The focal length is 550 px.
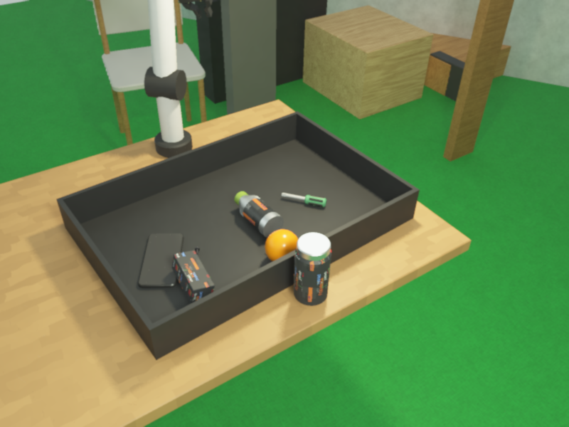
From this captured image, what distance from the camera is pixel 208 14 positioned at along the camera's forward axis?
1.412 meters

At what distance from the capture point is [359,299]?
99.1 cm

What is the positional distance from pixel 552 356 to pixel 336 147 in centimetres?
126.2

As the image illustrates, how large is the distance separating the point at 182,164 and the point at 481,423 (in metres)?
1.273

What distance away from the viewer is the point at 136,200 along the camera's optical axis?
1.191 meters

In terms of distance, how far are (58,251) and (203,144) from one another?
0.460 meters

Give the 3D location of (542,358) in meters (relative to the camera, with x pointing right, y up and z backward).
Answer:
(0.912, -0.512, -1.956)

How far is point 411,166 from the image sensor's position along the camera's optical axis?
2.875m

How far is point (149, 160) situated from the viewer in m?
1.321

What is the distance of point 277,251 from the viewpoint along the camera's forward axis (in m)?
1.010

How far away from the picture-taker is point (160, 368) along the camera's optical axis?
2.861ft

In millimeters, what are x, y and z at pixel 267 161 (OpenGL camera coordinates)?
(-40, 123, -1319)

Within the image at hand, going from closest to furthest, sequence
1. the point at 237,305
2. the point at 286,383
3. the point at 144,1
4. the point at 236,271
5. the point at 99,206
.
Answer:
the point at 237,305 → the point at 236,271 → the point at 99,206 → the point at 286,383 → the point at 144,1

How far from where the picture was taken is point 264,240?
110.2 cm

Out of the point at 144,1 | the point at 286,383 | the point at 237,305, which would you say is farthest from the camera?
the point at 144,1

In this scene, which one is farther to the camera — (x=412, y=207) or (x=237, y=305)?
(x=412, y=207)

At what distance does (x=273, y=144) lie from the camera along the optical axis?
4.463ft

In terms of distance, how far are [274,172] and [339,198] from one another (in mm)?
173

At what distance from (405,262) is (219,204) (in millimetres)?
410

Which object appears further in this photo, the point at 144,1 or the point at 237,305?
the point at 144,1

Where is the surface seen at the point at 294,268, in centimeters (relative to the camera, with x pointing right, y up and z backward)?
(1.7, -9.9, -98.9)

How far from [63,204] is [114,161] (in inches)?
10.74
